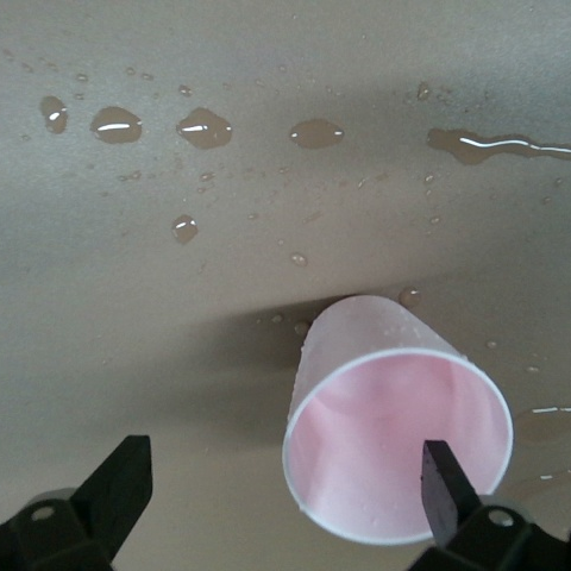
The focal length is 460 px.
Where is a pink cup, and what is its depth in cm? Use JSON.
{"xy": [382, 387], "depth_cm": 22.8}
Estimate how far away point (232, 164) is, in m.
0.199
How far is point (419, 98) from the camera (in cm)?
19.4
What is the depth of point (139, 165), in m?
0.197
